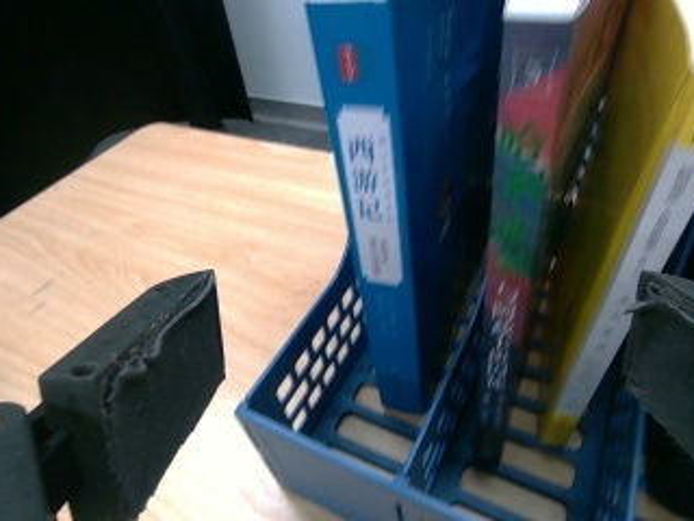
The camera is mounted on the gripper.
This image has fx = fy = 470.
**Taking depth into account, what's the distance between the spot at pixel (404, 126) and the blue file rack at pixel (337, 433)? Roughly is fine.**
approximately 209mm

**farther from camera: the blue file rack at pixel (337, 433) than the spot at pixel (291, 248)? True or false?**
false

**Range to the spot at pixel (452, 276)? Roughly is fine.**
approximately 280mm

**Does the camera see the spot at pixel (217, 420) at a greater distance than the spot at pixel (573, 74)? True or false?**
true

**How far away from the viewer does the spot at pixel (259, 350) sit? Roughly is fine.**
approximately 359mm

